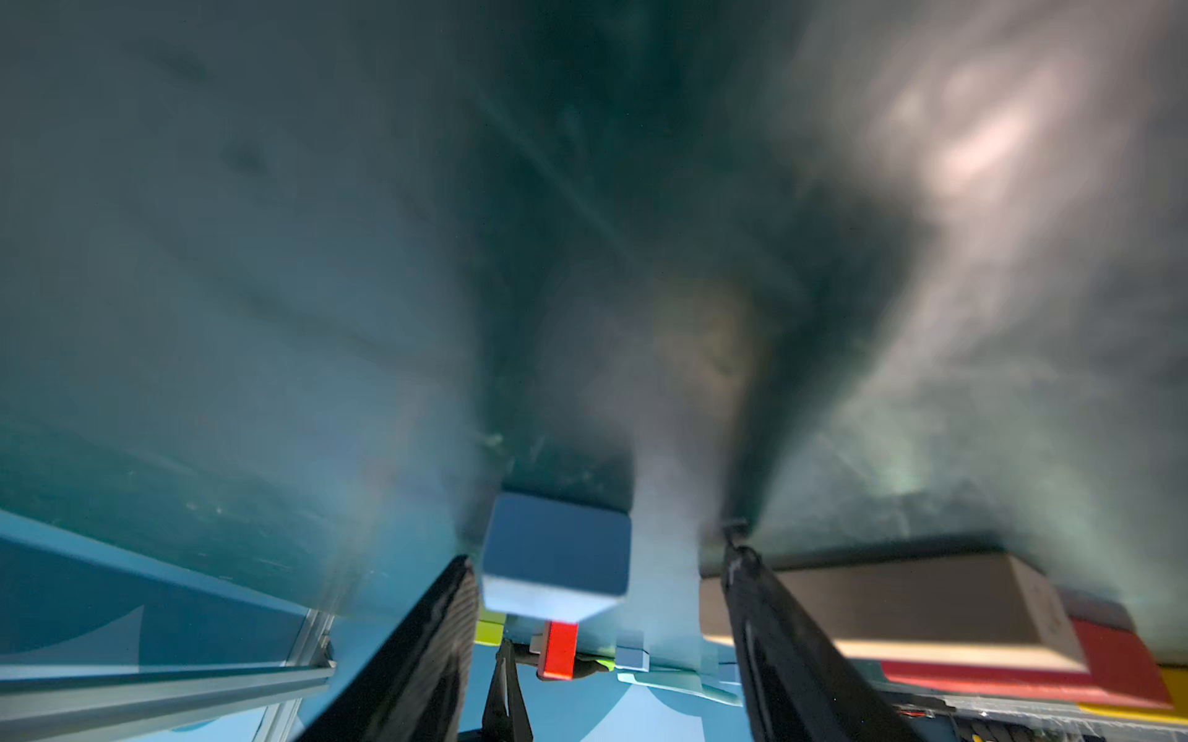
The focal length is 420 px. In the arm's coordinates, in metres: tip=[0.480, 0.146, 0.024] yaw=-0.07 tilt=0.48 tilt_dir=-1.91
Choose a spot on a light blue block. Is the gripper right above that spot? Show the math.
Light blue block: at (555, 551)
Going straight down, the gripper lands at: (618, 535)
Error right in the image ~ -0.012 m
Error up in the image ~ 0.020 m (measured in the arm's xy plane; from this camera angle, the point appears below the landing spot)
Image right, in the arm's axes = (cos(yaw), sin(yaw)) = (cos(-0.07), sin(-0.07)) = (0.998, -0.070)
Image up, in the arm's axes = (-sin(yaw), cos(yaw)) = (0.070, 0.998)
Move = error right * image right + error up * image up = -0.012 * (0.998, -0.070) + 0.020 * (0.070, 0.998) = (-0.011, 0.021) m
Target = tip + move = (0.480, 0.146) + (-0.011, 0.021) = (0.469, 0.167) m
Length of the move = sqrt((-0.011)**2 + 0.021**2) = 0.024 m
Lined up (within 0.02 m)? 0.024 >= 0.02, so no
